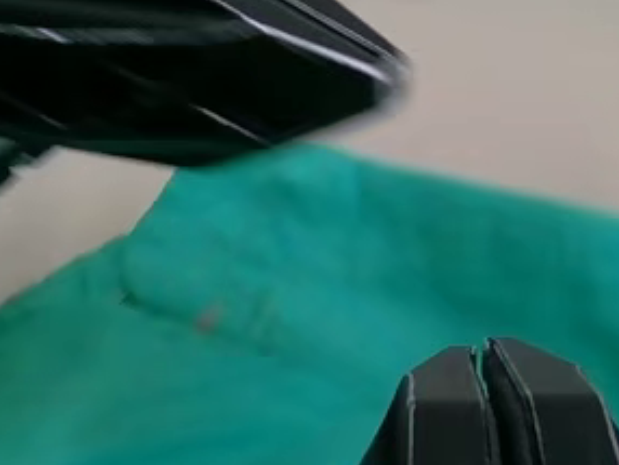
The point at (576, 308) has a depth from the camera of 17.8 cm.
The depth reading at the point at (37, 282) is 26.7 cm.
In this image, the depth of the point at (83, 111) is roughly 12.7 cm.
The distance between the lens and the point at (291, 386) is 19.7 cm.
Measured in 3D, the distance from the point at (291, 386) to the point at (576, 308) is 6.7 cm.
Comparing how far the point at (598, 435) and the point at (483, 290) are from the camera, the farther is the point at (483, 290).
